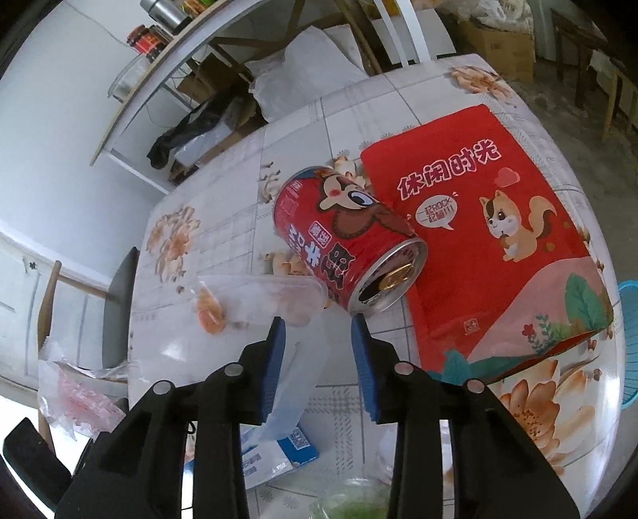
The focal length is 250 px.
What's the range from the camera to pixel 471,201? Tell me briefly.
It's 144 millimeters away.
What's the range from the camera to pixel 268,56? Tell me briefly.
About 827 millimeters.
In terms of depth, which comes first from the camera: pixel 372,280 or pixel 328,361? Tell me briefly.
pixel 372,280
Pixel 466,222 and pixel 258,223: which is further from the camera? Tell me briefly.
The more distant is pixel 258,223.
